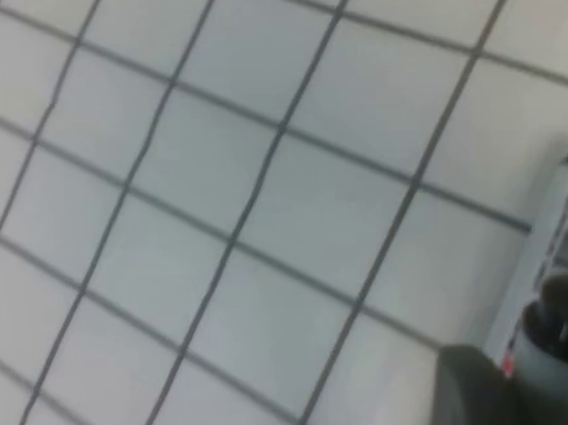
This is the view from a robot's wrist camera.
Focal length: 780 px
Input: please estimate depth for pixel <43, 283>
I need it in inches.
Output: about 11.3 in
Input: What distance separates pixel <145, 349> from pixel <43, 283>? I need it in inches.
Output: about 2.1 in
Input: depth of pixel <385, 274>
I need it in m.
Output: about 0.235 m
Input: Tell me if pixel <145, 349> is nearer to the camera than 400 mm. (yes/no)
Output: yes
